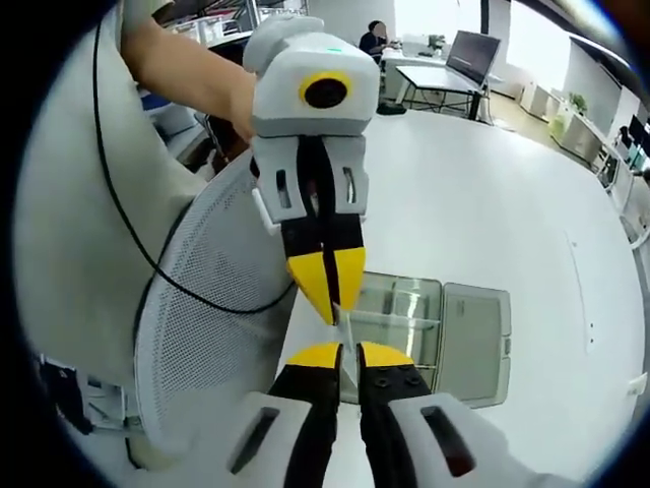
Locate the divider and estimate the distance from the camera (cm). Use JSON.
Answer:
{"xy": [346, 330], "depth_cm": 12.2}

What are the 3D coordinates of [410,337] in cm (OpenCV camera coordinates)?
(9.4, 11.8, 25.9)

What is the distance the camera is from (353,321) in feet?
0.917

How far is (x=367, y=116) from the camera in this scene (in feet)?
0.381

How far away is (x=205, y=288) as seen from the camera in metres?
0.230

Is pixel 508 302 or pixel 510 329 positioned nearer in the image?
pixel 510 329

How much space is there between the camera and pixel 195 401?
0.573 ft

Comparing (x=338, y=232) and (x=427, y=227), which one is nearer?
(x=338, y=232)

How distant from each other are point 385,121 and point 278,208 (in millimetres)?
582

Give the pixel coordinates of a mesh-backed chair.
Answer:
(208,315)

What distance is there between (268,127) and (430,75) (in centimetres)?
85.6

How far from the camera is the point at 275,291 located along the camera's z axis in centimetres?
32.3

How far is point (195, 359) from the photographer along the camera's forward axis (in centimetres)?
19.8

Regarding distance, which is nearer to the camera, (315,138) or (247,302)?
(315,138)

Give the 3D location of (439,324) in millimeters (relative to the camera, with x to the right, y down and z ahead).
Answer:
(118, 91, 226)

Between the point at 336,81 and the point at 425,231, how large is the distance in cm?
30.0

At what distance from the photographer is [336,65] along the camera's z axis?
0.077 meters

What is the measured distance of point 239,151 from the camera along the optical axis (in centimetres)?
77.0

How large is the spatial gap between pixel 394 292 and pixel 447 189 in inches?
9.70
